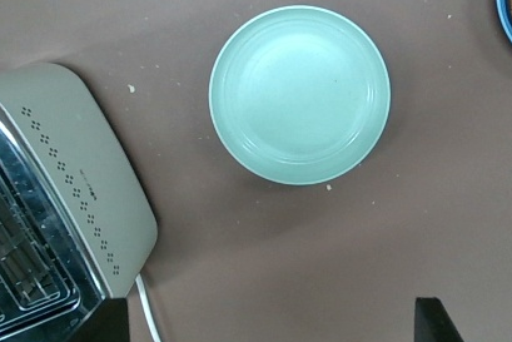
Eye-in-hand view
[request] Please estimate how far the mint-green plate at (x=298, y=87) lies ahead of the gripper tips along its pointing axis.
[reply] approx. 15.4 in
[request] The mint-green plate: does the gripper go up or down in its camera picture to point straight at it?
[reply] up
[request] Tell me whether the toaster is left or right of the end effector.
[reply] left
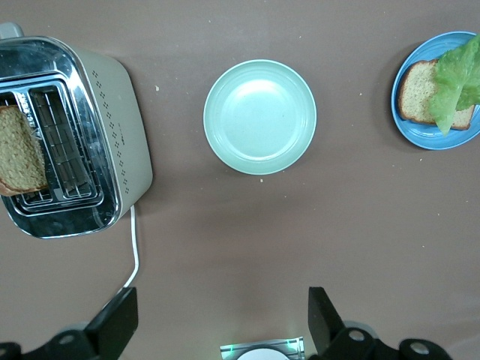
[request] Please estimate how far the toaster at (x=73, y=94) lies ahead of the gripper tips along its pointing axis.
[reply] approx. 7.5 in
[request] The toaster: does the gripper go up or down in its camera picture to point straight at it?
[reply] up
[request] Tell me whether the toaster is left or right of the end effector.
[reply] left
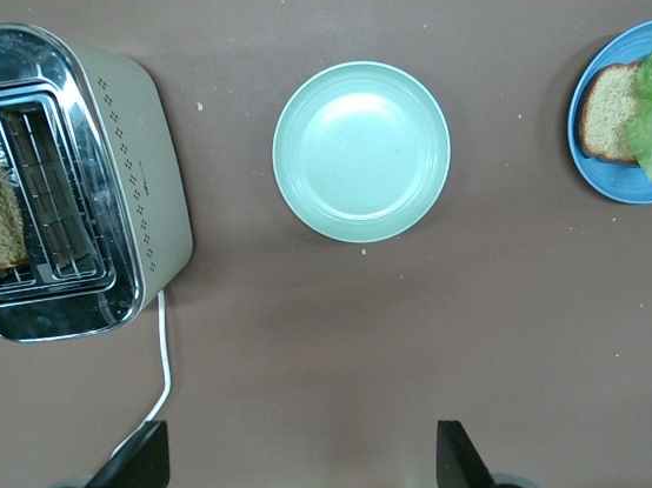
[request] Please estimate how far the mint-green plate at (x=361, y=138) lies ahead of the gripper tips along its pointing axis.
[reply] approx. 14.7 in
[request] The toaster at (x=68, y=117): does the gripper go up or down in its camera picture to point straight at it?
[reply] up
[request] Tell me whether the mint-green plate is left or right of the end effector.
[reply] right
